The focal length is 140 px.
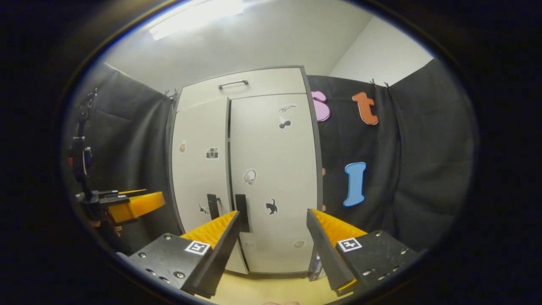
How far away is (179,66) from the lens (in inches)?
54.71

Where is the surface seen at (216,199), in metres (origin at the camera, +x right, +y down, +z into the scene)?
(-0.164, 0.147, 0.362)

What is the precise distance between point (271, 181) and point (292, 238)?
22.2 cm

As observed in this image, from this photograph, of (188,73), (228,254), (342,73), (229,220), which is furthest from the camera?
(342,73)

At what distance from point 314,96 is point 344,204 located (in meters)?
0.822

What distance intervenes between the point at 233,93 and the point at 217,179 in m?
0.349

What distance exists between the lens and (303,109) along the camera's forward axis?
0.410 m

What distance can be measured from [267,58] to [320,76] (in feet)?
5.370

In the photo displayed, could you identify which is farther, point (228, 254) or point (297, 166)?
point (297, 166)

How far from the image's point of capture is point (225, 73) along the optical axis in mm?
478

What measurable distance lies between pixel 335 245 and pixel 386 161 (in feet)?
2.966

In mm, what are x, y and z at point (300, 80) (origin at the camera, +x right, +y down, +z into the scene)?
(104, -323, 441)

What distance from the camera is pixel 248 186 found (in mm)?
391

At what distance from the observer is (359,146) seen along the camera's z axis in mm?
727

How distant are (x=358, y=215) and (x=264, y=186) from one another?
30.85 inches

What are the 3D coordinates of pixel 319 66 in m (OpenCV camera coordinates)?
(0.983, -2.107, 2.187)

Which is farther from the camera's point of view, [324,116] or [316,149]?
[324,116]

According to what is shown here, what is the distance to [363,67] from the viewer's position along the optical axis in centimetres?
131.0

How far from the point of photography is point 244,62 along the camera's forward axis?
1.863m

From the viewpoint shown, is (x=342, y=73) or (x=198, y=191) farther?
(x=342, y=73)

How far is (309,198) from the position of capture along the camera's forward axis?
1.224 ft

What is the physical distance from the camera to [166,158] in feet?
2.234

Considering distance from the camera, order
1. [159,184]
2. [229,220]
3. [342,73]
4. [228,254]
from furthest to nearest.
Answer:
[342,73] > [159,184] > [229,220] > [228,254]
